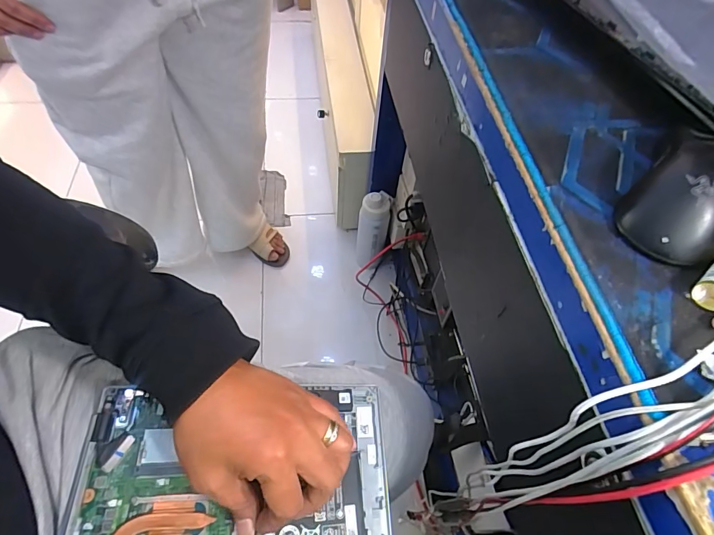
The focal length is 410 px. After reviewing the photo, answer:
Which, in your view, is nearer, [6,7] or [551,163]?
[551,163]

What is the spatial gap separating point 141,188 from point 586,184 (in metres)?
0.782

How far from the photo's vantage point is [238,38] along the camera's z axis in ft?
2.319

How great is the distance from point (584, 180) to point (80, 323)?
0.380 m

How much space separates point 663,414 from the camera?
0.216 metres

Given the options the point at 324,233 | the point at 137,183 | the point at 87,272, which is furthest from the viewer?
the point at 324,233

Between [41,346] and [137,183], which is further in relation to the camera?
[137,183]

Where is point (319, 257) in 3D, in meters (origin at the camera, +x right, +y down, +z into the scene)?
(-0.119, -0.031, 1.303)

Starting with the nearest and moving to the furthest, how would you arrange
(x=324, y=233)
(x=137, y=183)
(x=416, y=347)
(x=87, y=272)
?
(x=87, y=272) < (x=137, y=183) < (x=416, y=347) < (x=324, y=233)

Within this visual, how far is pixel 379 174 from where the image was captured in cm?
104.4

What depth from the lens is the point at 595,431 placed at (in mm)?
236

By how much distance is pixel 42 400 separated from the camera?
1.104 ft

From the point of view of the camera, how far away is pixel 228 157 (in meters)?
0.945

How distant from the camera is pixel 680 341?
24.0 cm

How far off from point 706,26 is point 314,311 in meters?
1.063

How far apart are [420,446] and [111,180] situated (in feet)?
2.512

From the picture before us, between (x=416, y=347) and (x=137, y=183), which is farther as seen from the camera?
(x=416, y=347)

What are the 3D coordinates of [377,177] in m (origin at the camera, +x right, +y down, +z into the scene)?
(0.053, -0.231, 1.052)

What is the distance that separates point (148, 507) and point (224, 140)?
2.444ft

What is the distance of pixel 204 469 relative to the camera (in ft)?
0.892

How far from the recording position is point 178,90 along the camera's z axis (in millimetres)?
749

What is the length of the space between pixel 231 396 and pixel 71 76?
0.586 metres

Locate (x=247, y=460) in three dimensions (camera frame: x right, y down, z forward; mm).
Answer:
(-72, 126, 267)
